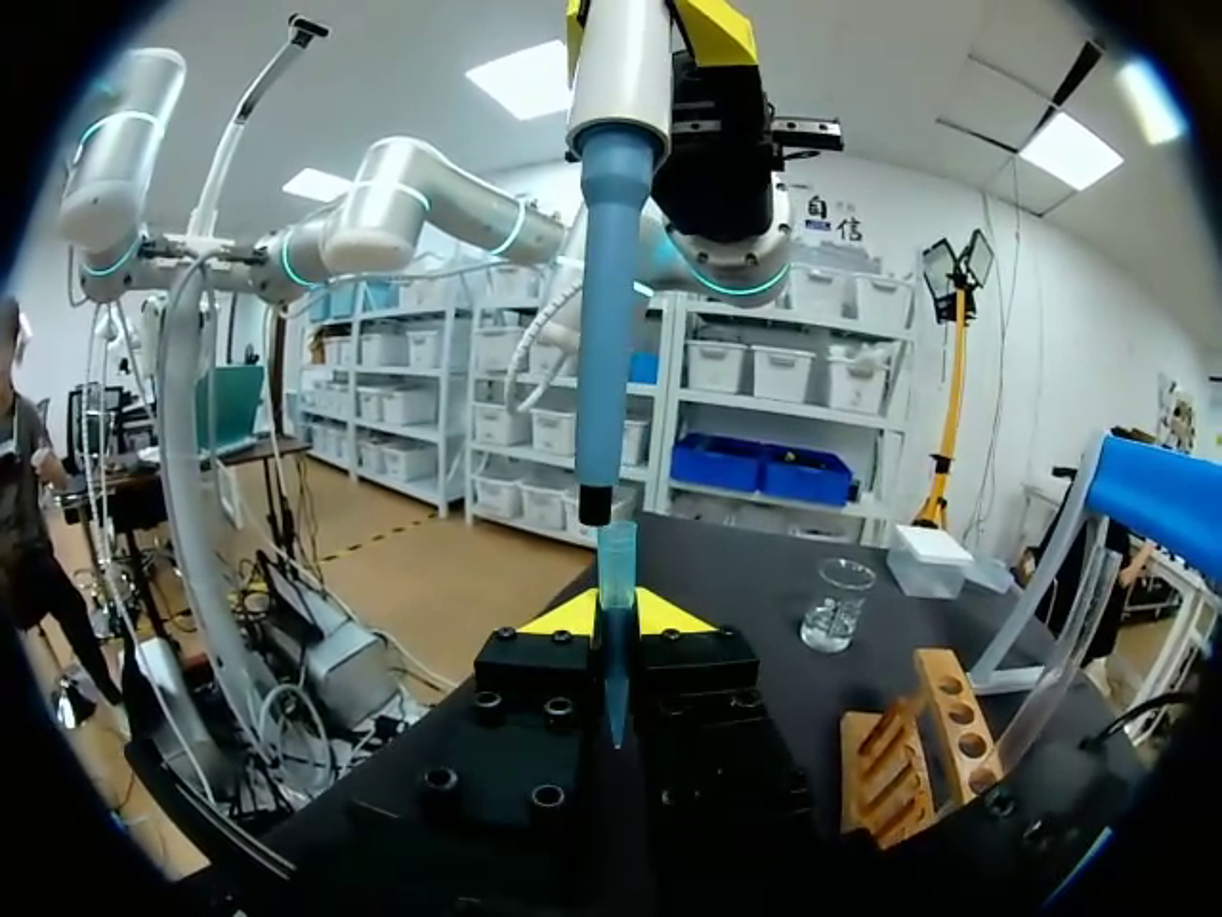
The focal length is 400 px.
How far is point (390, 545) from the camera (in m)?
1.959
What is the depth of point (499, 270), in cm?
213.4
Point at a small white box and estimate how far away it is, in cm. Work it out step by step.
Location: (715, 362)
Edges: (688, 364), (742, 368)
Span in the image = √((742 - 688)² + (368 - 364)²) = 54 px
True span ≈ 25.3 cm
Depth = focal length · true span / span in the image = 400 · 25.3 / 54 = 187.4 cm
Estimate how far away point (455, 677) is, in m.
1.124
